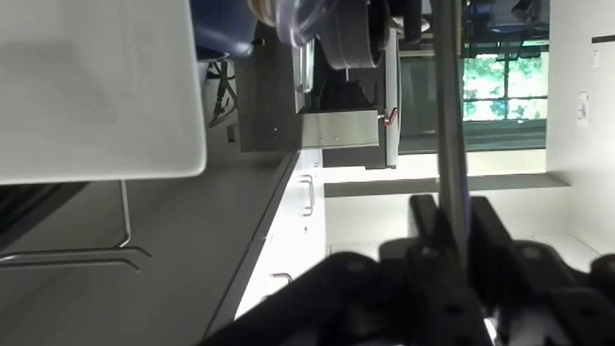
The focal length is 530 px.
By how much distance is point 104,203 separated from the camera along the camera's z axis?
1041mm

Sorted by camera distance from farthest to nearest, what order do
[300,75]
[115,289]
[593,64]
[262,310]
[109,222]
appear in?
[593,64] > [300,75] > [109,222] > [115,289] > [262,310]

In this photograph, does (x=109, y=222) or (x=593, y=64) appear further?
(x=593, y=64)

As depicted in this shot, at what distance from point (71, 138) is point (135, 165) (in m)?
0.019

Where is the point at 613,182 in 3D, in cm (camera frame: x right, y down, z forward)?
(274.2, 8.5, 446.4)

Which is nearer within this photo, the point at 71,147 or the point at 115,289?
the point at 71,147

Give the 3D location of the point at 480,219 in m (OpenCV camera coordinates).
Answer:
(0.050, 0.013, 0.147)

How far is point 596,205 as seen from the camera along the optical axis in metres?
4.786

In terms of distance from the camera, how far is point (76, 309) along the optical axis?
65.0 cm

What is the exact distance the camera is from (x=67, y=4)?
151mm

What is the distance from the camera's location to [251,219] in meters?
0.957

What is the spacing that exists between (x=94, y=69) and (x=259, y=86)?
1.547 m

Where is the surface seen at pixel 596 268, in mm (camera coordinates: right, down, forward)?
(67, 22, 116)

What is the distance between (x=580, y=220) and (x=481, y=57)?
209.6 cm

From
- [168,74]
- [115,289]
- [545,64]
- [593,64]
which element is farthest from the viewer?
[545,64]

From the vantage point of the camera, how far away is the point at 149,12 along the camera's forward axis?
148 millimetres

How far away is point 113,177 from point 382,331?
3.48 inches

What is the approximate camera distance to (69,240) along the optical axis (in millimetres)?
894

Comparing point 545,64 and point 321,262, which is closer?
point 321,262

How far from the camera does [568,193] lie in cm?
532.8

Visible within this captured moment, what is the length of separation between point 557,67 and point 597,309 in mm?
5942

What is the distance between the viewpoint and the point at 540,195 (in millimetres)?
5418

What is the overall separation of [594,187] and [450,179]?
536.8cm
